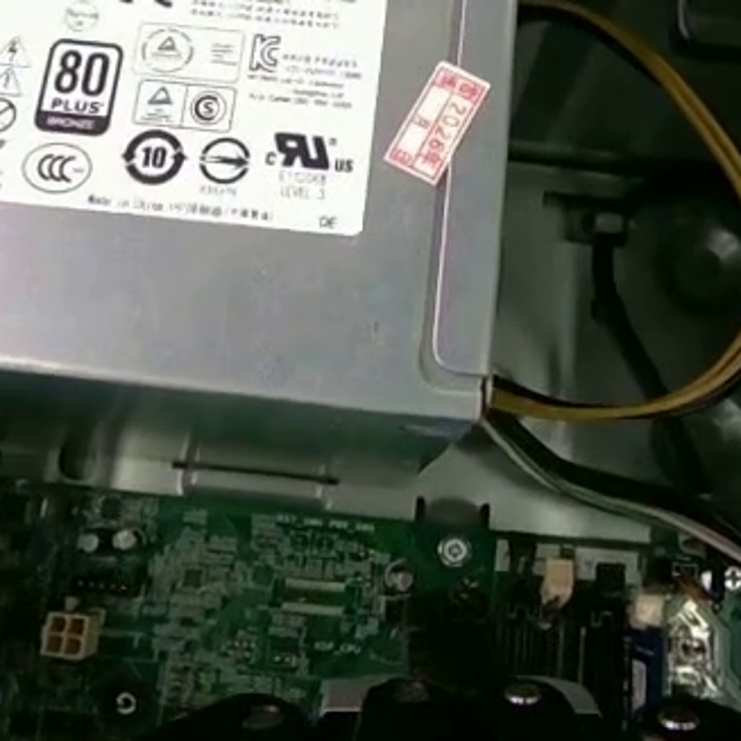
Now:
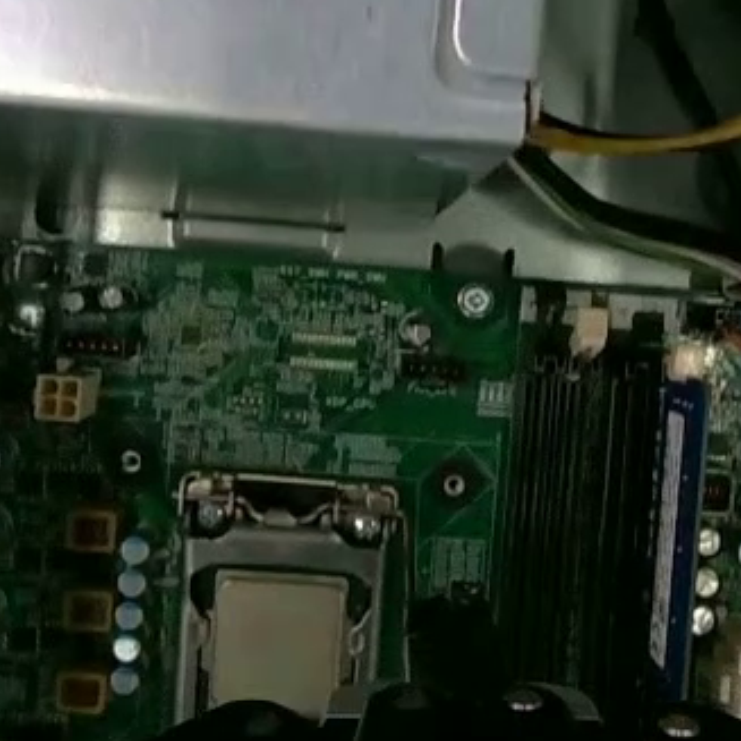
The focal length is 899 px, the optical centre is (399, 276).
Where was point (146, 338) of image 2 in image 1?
[150, 580]
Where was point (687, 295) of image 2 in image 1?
[647, 549]
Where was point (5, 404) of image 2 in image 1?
[11, 642]
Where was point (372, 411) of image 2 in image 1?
[357, 656]
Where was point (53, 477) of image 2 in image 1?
[48, 717]
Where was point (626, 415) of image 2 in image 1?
[595, 665]
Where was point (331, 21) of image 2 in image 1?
[349, 333]
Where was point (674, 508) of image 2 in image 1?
out of view
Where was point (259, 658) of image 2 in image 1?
out of view
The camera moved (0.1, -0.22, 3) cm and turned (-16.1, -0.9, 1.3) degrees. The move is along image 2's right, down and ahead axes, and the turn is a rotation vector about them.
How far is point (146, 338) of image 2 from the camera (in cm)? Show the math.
Same point in image 1: (150, 580)
Lens distortion: small
With the camera's turn undone = (150, 580) rotated by (16.1, 0.9, -1.3) degrees = (182, 321)
Parallax in x = 182 - 146 = 36 px
Pixels from centre = 182 - 399 = -217 px
Depth = (focal length * move right - pixels from centre * move ahead) / parallax = (899 * 0.1 - (-217) * 3) / 36 = (89.9 - (-651)) / 36 = 740.9 / 36 = 20.6 cm
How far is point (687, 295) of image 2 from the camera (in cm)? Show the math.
Same point in image 1: (647, 549)
Lens distortion: small
With the camera's turn undone = (647, 549) rotated by (16.1, 0.9, -1.3) degrees = (655, 283)
Parallax in x = 655 - 687 = -32 px
Pixels from centre = 655 - 399 = 256 px
Depth = (focal length * move right - pixels from centre * move ahead) / parallax = (899 * 0.1 - 256 * 3) / (-32) = (89.9 - 768) / (-32) = -678.1 / (-32) = 21.2 cm
